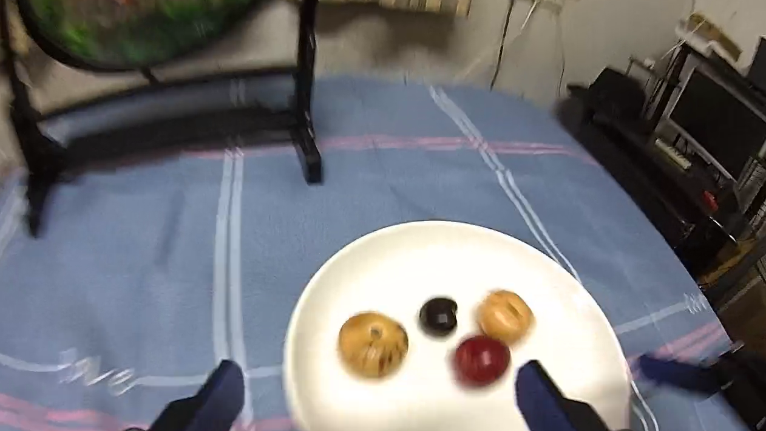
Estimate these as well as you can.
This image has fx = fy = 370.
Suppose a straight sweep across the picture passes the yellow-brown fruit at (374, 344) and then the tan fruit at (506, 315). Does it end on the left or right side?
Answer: right
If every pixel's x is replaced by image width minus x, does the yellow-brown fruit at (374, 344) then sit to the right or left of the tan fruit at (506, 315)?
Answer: right
